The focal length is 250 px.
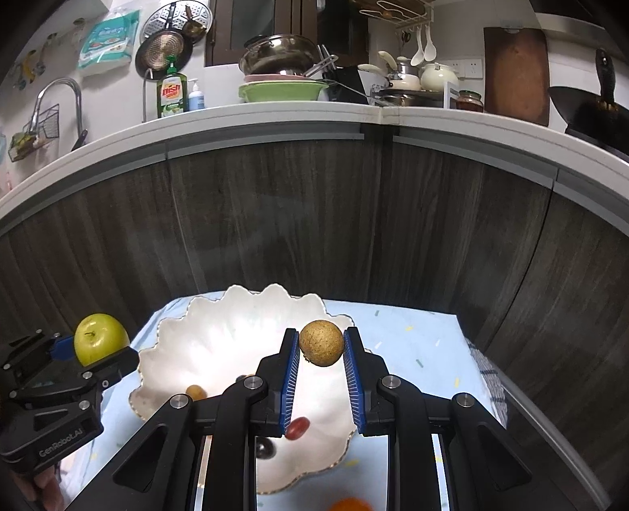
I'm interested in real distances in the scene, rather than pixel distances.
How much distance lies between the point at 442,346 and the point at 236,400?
349 mm

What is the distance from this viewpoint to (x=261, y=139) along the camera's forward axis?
410mm

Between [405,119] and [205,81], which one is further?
[205,81]

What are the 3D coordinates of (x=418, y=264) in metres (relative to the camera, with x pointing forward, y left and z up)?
(0.489, -0.217, -0.018)

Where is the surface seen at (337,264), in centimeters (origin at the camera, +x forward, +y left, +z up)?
(61.7, -5.6, -2.2)

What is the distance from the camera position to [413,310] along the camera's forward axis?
0.395 meters

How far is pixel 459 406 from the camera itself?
0.178ft

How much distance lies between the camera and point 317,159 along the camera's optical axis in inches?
18.56

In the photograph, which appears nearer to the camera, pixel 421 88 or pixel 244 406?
pixel 244 406

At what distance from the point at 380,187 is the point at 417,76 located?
27.64 inches

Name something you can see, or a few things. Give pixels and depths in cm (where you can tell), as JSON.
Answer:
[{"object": "red grape-like fruit", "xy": [298, 428], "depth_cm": 21.7}, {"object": "small brown round fruit", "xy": [322, 343], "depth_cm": 10.6}, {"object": "white counter", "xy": [277, 114], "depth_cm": 38.0}, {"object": "green apple", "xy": [100, 339]}]

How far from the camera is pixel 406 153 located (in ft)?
1.460

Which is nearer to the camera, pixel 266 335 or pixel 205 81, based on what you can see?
pixel 266 335

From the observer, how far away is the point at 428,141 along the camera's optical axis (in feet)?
1.254

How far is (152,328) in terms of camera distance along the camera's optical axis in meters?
0.353

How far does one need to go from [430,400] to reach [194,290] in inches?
20.40

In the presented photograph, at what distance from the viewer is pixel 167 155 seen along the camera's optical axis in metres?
0.351

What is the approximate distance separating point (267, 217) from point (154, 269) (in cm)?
25.7
